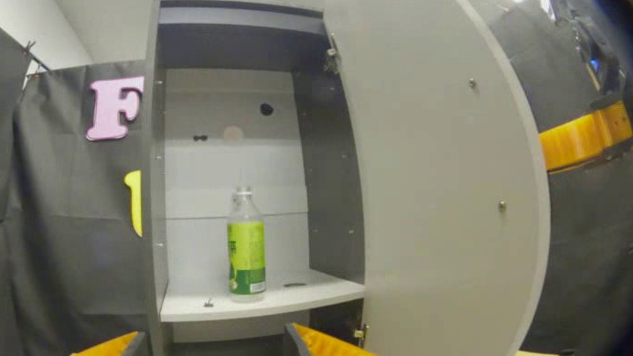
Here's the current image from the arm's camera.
What's the distance to the door at pixel (429, 193) from the camera position in mm? Leave out the unit. Answer: 386
Estimate the distance that separates the bottle at pixel (246, 244) and the cabinet shelf at pixel (270, 302). Measure in mm. Leave out the unit. Answer: 128
What's the as-the-crow-flies distance from the door at pixel (429, 193) to the spot at (276, 188) in mm? Leave out the unit. Answer: 468
Let me know the depth of the spot at (138, 119). Measure in mm. Leave out the unit. Answer: 1066
Tell me how far into the scene the cabinet shelf at pixel (270, 302) sits, measured from the camera. Measure in mm. Leave out the unit. Answer: 467
I want the one farther from the camera, the bottle at pixel (246, 244) or the spot at (84, 346). Answer: spot at (84, 346)
Give the 3D distance separating the spot at (138, 119) and the spot at (20, 275). Measure in mm. Leave out the unit. Answer: 921
what's the real distance the spot at (84, 346) to the spot at (397, 10)
Measure in mm. Leave out the unit. Answer: 1436
